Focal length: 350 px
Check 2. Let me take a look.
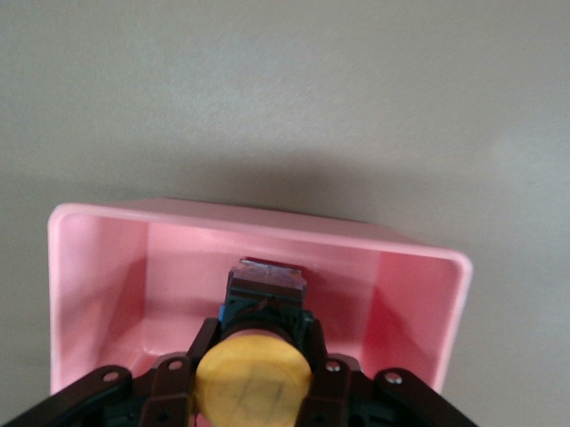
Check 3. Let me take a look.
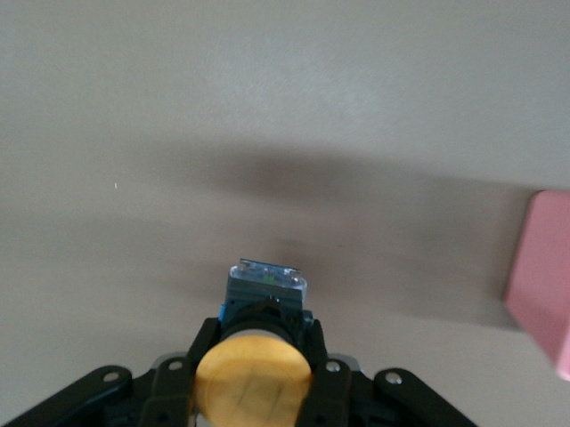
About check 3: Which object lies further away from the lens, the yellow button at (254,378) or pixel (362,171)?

Pixel (362,171).

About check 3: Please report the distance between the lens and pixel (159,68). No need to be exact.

230 mm.

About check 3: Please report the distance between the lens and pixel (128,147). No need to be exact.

243 mm.

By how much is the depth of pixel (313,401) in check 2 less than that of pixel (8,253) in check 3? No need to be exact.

172 mm.

